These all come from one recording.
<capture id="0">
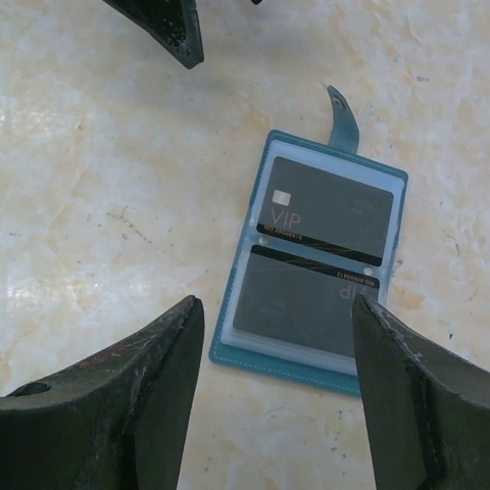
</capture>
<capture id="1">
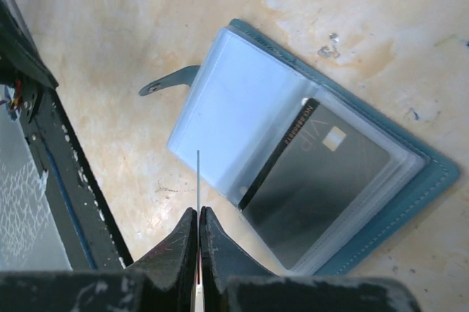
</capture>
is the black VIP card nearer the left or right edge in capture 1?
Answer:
right
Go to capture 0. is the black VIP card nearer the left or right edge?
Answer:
right
